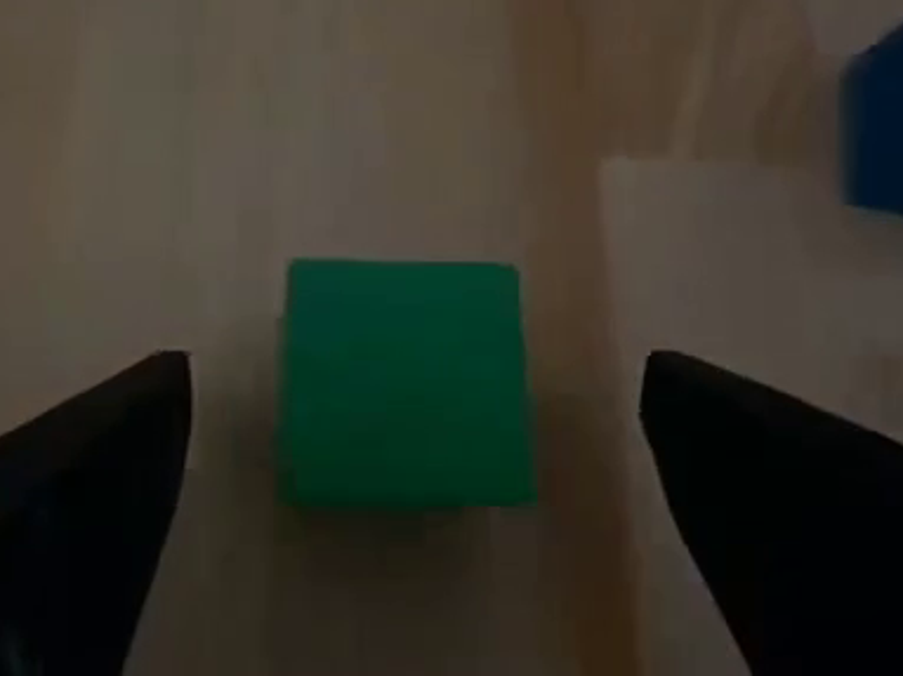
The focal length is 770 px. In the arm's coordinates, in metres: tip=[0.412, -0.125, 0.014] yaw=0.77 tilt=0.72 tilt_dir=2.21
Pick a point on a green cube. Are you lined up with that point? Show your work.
Green cube: at (406, 389)
Where the gripper would land, going straight down: (424, 392)
Offset right in the image: about -0.006 m
Offset up in the image: about -0.004 m
Image right, in the arm's axes = (cos(yaw), sin(yaw)) = (cos(0.77), sin(0.77)) = (0.718, 0.696)
Image up, in the arm's axes = (-sin(yaw), cos(yaw)) = (-0.696, 0.718)
Move = offset right * image right + offset up * image up = -0.006 * (0.718, 0.696) + (-0.004) * (-0.696, 0.718) = (-0.002, -0.007) m
New position = tip + move = (0.412, -0.125) + (-0.002, -0.007) = (0.410, -0.132) m
Distance to move = sqrt((-0.002)^2 + (-0.007)^2) = 0.007 m
Lined up (within 0.02 m)? 0.007 < 0.02, so yes
